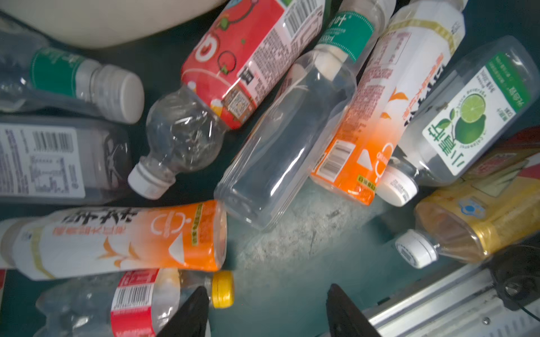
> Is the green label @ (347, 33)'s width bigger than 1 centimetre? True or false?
True
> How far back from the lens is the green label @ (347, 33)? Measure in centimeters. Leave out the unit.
14.0
